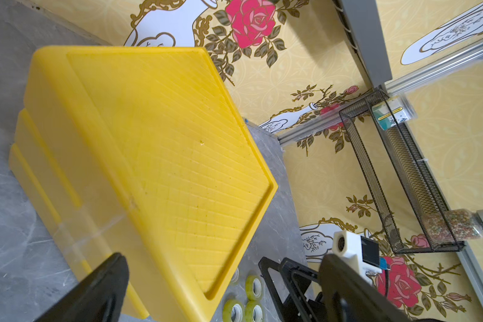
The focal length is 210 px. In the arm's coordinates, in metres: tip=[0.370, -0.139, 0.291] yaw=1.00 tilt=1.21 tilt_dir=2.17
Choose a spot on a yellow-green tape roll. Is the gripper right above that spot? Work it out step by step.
Yellow-green tape roll: pixel (232, 308)
Going straight down, the gripper lands at: (63, 280)
Offset right in the image ≈ 0.320 m
Offset up in the image ≈ -0.043 m
Image right, in the arm's axes = (cos(yaw), sin(yaw)) = (cos(1.00), sin(1.00)) = (0.540, 0.841)
Image up, in the arm's axes = (-sin(yaw), cos(yaw)) = (-0.841, 0.540)
Move = offset right · image right + offset up · image up = 0.320 · (0.540, 0.841) + (-0.043) · (-0.841, 0.540) = (0.209, 0.246) m
New position = tip + move = (0.370, -0.139) + (0.209, 0.246) = (0.579, 0.107) m
Length of the move = √(0.209² + 0.246²) = 0.323 m
Lined up (within 0.02 m)? 0.323 ≥ 0.02, so no
